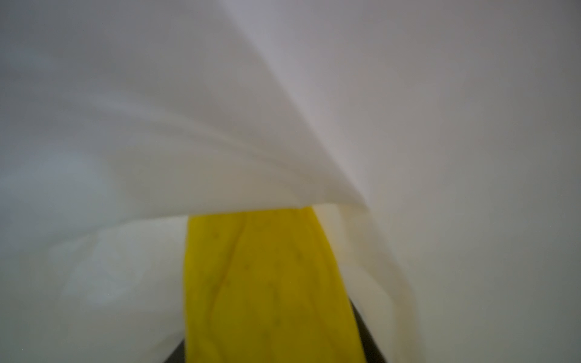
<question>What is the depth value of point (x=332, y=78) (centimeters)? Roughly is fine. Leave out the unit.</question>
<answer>18</answer>
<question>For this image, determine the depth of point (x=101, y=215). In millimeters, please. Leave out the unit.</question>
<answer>120</answer>
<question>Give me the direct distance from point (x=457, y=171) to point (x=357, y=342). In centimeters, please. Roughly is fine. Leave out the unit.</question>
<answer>18</answer>
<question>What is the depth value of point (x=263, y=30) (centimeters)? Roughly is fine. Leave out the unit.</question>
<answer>18</answer>
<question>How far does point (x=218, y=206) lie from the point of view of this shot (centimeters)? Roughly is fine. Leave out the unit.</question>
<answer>13</answer>
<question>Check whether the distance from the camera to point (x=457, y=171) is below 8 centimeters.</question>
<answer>No</answer>
